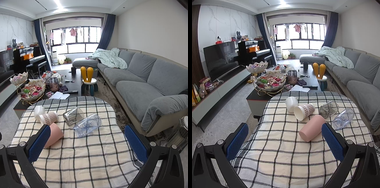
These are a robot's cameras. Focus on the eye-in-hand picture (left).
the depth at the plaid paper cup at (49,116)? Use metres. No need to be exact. 0.38m.
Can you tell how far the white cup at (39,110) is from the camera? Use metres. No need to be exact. 0.41m.
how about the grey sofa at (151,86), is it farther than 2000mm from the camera No.
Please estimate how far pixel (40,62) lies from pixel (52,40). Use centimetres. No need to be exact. 203cm.
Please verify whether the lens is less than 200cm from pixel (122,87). Yes.
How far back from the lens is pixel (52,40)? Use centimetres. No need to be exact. 352cm.
